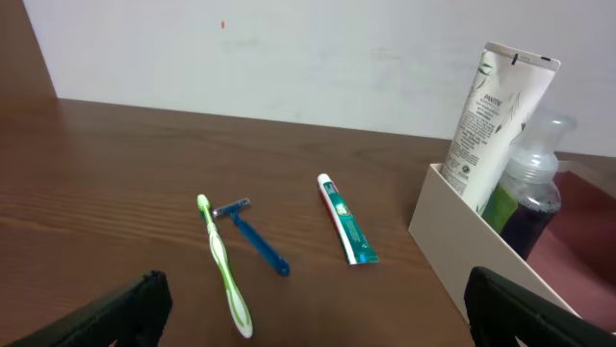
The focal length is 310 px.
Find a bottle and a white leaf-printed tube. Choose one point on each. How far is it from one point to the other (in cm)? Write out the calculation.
Bottle: at (523, 207), depth ≈ 26.9 cm
White leaf-printed tube: at (516, 72), depth ≈ 24.6 cm
Offset in the image plane ≈ 11.2 cm
Depth offset = 26.9 - 24.6 = 2.3 cm
Straight-line distance = √(offset in the image plane² + depth offset²) = √(11.2² + 2.3²) = 11.4 cm
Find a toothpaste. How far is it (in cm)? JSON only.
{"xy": [358, 250], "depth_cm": 32.5}
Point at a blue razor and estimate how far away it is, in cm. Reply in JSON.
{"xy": [229, 210], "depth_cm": 37.1}
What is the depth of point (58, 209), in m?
0.354
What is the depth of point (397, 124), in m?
0.606
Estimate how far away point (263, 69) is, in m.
0.571
